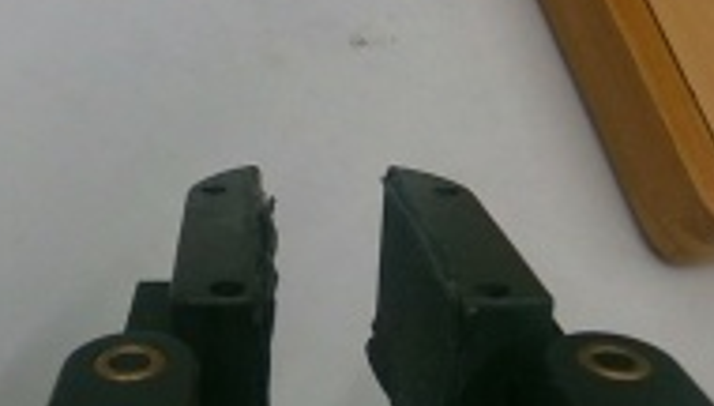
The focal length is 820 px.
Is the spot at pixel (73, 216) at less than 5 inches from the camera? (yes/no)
No
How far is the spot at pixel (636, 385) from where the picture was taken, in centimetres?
7.4
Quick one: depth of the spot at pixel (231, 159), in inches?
6.7
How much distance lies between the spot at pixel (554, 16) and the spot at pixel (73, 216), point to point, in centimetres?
12.0
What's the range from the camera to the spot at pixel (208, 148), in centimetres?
17.0
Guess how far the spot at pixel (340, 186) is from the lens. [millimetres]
173
